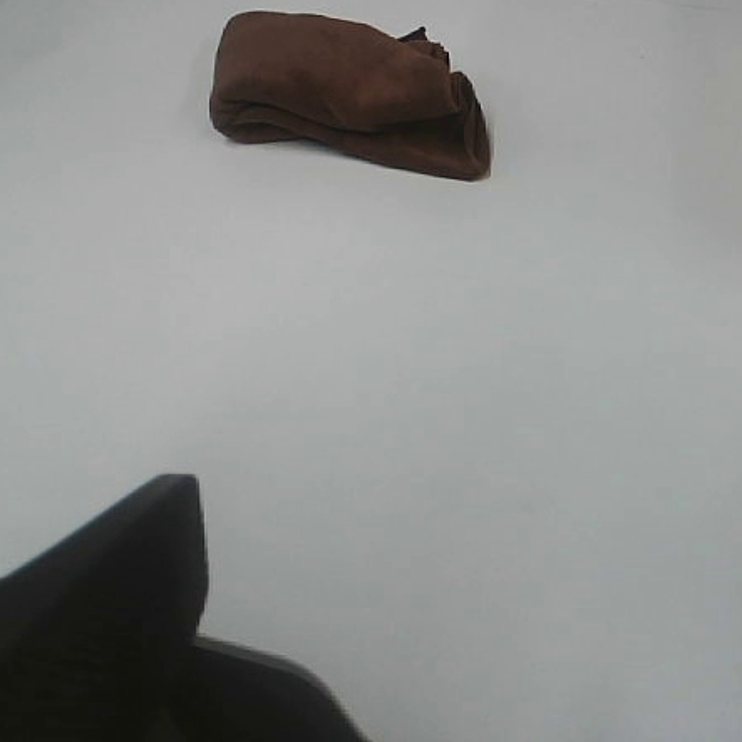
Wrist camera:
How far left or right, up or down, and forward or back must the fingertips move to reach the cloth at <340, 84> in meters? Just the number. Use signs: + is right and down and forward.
[-0.08, -0.02, 0.43]
